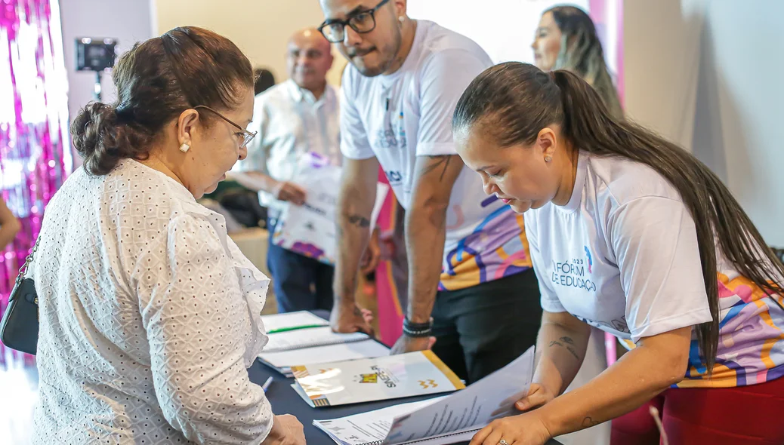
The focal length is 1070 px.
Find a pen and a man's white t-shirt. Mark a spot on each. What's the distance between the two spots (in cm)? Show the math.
Pen: at (294, 328), depth: about 242.7 cm
Man's white t-shirt: at (427, 130), depth: about 222.7 cm
Difference in the image plane: about 52.3 cm
Depth difference = 242.7 - 222.7 = 20.0 cm
Straight-line distance = sqrt(difference in the image plane^2 + depth difference^2) = sqrt(52.3^2 + 20.0^2) = 56.0 cm
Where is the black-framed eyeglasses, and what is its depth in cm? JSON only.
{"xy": [242, 130], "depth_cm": 163.9}
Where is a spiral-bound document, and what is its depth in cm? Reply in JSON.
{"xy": [375, 379], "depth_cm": 203.8}
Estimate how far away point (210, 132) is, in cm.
160.3
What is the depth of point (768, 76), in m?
2.956
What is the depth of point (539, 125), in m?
1.770
